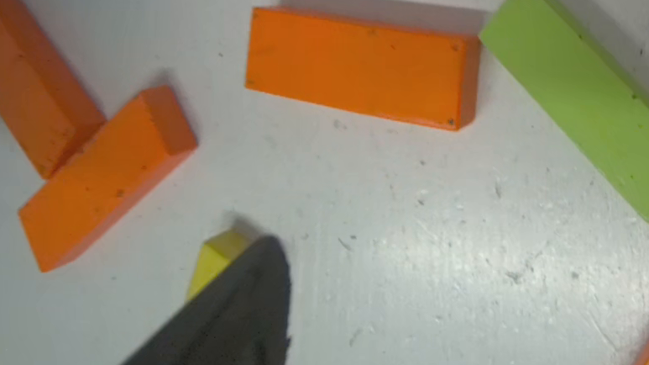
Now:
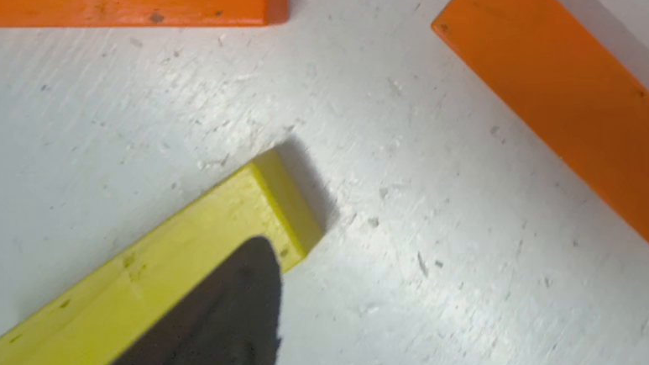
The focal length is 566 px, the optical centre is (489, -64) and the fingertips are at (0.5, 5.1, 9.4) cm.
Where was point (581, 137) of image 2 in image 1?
[359, 88]
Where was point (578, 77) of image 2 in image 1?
[335, 52]
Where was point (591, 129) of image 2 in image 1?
[359, 78]
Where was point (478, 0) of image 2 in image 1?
[258, 49]
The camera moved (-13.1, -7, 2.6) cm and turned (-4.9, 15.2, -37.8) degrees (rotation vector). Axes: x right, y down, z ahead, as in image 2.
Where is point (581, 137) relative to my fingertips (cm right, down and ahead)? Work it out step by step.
Same point in image 1: (359, 88)
Lens distortion: small
With the camera's turn undone = (359, 88) rotated by (4.9, -15.2, 37.8) degrees = (139, -119)
Disparity in x = 139 - 581 = -442 px
Pixels from centre = 139 - 489 = -350 px
Depth = (focal length * move right - pixels from centre * move ahead) / disparity = (566 * (-13.1) - (-350) * 2.6) / (-442) = (-7414.6 - (-910)) / (-442) = -6504.6 / (-442) = 14.7 cm
Right of the camera: about 2.4 cm
Down from the camera: about 4.9 cm
From the fingertips = (right, down, depth) - fingertips = (2.4, 4.9, 14.7) - (0.5, 5.1, 9.4) = (1.9, -0.2, 5.3) cm
If I closed now, would that point be between the fingertips? no
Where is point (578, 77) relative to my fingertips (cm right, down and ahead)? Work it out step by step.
Same point in image 1: (335, 52)
Lens distortion: small
With the camera's turn undone = (335, 52) rotated by (4.9, -15.2, 37.8) degrees = (139, -167)
Disparity in x = 139 - 578 = -439 px
Pixels from centre = 139 - 489 = -350 px
Depth = (focal length * move right - pixels from centre * move ahead) / disparity = (566 * (-13.1) - (-350) * 2.6) / (-439) = (-7414.6 - (-910)) / (-439) = -6504.6 / (-439) = 14.8 cm
Right of the camera: about 2.3 cm
Down from the camera: about 3.4 cm
From the fingertips = (right, down, depth) - fingertips = (2.3, 3.4, 14.8) - (0.5, 5.1, 9.4) = (1.8, -1.7, 5.4) cm
If I closed now, would that point be between the fingertips? no
